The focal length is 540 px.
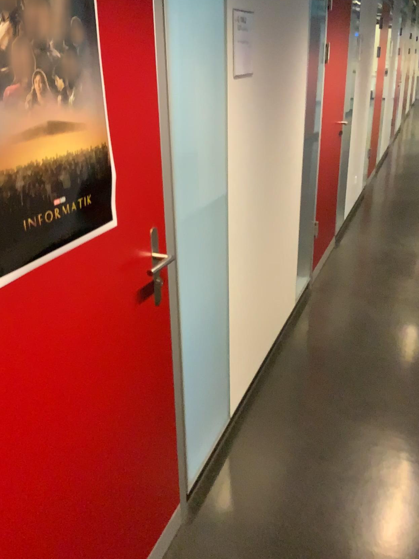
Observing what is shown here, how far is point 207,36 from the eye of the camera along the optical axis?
1.72 m

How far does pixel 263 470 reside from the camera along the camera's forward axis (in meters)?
2.20

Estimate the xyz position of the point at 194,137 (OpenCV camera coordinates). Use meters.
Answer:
(-0.05, -0.46, 1.73)

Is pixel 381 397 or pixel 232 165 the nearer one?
pixel 232 165

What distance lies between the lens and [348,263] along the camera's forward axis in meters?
4.39

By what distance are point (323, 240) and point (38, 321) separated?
3629mm

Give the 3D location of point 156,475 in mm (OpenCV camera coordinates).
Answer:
(-170, 635, 1750)

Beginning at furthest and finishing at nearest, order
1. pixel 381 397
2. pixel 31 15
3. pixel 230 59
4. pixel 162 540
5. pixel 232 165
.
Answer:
pixel 381 397
pixel 232 165
pixel 230 59
pixel 162 540
pixel 31 15

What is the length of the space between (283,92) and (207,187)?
3.24 ft

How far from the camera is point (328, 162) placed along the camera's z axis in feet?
14.0

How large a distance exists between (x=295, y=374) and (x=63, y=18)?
224 cm

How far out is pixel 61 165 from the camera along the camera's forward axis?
1.05 metres

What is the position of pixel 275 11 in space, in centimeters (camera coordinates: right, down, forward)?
(28, -112, 223)

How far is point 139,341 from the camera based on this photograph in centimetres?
150

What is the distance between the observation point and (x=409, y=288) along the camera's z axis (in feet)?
12.7

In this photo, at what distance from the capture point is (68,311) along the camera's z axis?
1.16m

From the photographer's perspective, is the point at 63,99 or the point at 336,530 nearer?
the point at 63,99

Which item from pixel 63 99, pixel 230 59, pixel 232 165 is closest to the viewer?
pixel 63 99

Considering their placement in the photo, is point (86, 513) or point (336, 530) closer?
point (86, 513)

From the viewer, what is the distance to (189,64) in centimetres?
162

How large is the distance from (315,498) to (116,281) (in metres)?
1.26

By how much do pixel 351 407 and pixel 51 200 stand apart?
6.50 ft

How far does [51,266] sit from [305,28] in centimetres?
238
